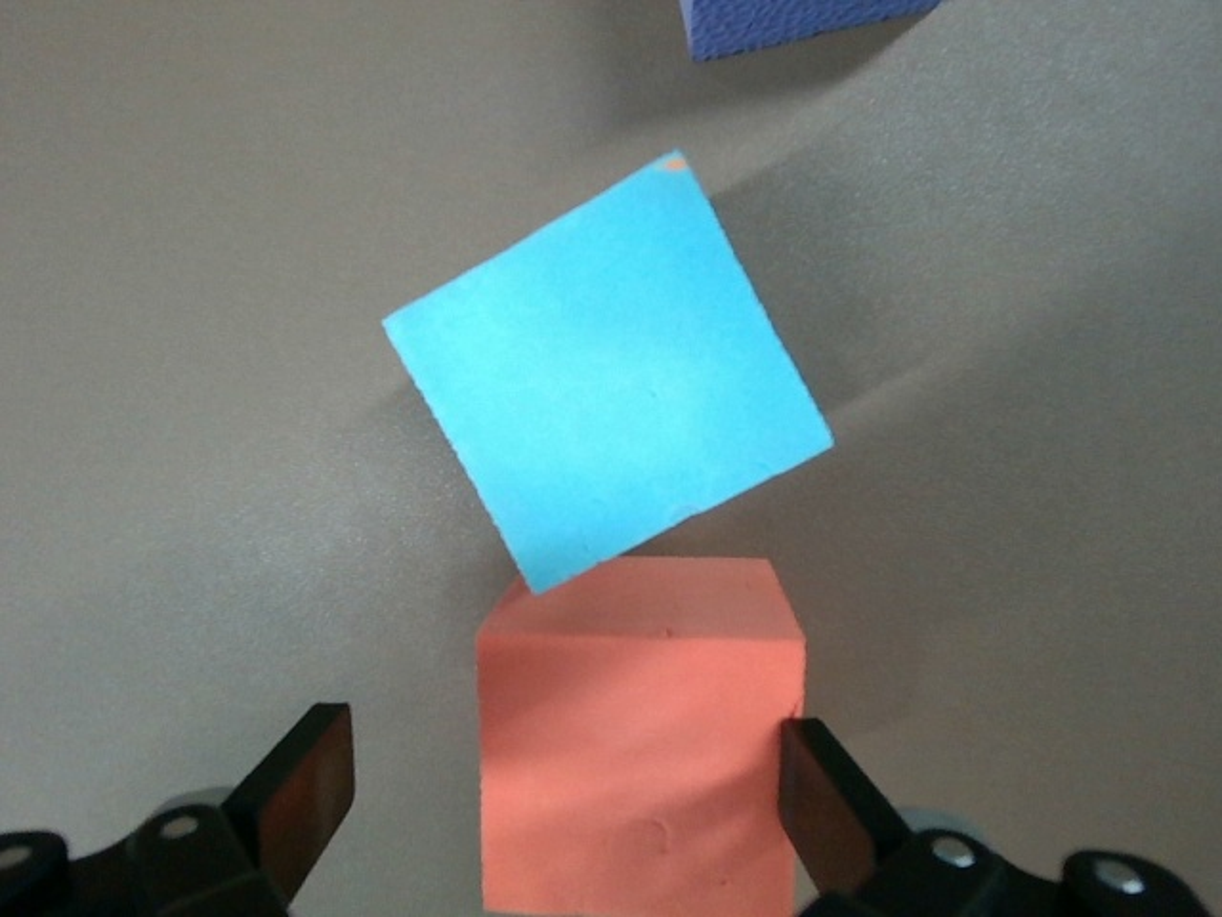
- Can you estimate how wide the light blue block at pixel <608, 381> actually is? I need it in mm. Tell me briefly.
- The light blue block at pixel <608, 381> is roughly 59 millimeters across.
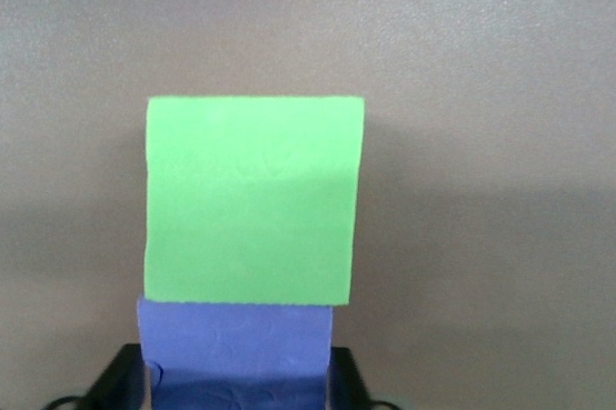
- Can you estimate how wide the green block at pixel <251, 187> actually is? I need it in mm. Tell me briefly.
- The green block at pixel <251, 187> is roughly 56 millimeters across.
